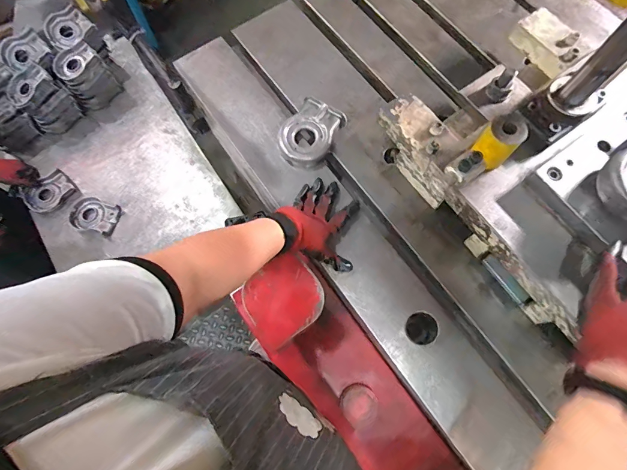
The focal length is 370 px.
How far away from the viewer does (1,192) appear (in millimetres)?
992

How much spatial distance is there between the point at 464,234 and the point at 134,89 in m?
1.087

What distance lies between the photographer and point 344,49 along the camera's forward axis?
2.474ft

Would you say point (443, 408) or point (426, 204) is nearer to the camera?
point (443, 408)

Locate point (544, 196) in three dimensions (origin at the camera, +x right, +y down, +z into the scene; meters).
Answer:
(0.332, -0.056, 0.526)

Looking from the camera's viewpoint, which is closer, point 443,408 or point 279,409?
point 279,409

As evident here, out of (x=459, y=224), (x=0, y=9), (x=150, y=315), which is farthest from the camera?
(x=0, y=9)

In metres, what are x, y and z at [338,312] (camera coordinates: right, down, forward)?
(0.042, 0.132, 0.622)

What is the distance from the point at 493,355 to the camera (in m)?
0.566

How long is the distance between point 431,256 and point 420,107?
9.82 inches

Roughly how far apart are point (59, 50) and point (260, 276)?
108.0 cm

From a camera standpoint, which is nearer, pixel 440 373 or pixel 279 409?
pixel 279 409

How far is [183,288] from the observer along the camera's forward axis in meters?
0.361

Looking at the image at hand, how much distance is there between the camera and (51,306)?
0.808ft

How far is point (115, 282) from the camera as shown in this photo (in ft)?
0.951

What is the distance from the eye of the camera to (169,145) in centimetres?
112.0

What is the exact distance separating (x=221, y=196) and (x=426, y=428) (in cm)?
78.7

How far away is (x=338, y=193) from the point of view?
0.644 meters

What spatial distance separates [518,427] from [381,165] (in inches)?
18.32

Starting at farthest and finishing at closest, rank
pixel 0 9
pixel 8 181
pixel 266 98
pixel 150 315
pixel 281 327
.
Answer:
pixel 0 9 → pixel 8 181 → pixel 266 98 → pixel 281 327 → pixel 150 315

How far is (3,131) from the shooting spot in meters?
1.043

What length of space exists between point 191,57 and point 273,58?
0.552 feet

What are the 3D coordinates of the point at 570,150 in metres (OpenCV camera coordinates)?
(0.378, -0.124, 0.538)
